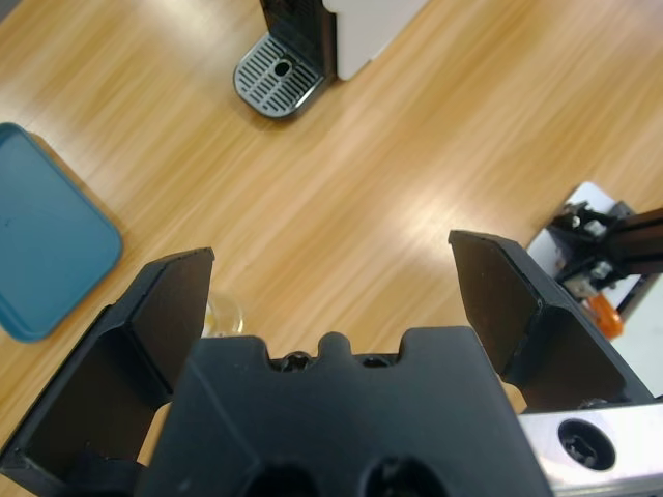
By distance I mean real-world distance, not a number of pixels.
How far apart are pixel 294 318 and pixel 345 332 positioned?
0.188 feet

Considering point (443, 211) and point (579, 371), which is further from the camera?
point (443, 211)

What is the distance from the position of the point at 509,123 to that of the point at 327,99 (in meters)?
0.207

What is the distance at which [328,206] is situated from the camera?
343mm

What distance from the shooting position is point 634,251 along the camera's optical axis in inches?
10.22

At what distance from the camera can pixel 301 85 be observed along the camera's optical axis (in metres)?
0.327

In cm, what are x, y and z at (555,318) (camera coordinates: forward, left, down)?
(7.3, -5.2, 1.2)

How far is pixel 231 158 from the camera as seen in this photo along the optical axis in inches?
13.75

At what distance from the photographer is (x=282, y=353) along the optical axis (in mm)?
332

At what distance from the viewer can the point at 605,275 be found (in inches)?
11.46

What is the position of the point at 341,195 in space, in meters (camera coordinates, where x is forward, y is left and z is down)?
(0.343, -0.004, -0.082)

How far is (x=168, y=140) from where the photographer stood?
0.352 metres

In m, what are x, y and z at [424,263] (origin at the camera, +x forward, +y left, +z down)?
(0.336, -0.094, -0.005)

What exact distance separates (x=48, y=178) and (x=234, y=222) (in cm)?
23.0

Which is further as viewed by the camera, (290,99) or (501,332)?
(290,99)

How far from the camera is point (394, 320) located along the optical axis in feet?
1.090

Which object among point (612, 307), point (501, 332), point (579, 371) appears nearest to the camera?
point (579, 371)

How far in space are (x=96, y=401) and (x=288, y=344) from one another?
270mm

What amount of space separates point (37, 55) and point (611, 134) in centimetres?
69.7

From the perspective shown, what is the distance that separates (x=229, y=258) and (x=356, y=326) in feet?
0.523

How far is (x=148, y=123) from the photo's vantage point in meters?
0.354

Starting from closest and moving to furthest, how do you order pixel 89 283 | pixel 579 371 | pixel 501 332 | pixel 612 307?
pixel 579 371, pixel 501 332, pixel 612 307, pixel 89 283

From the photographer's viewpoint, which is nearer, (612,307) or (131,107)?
(612,307)
